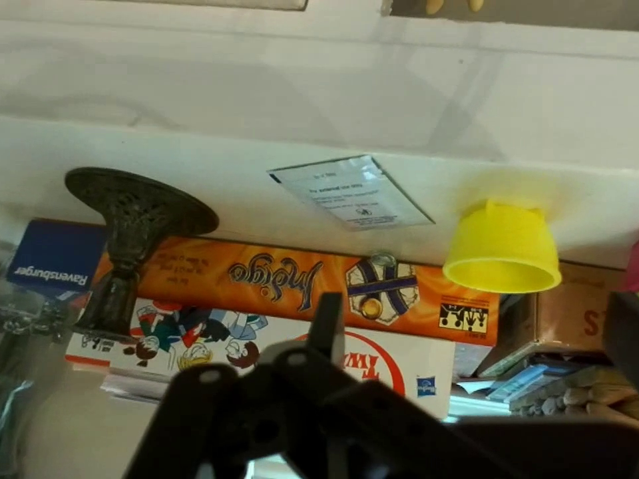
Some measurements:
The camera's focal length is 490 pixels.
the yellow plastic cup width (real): 5.3cm
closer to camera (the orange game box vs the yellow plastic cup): The yellow plastic cup
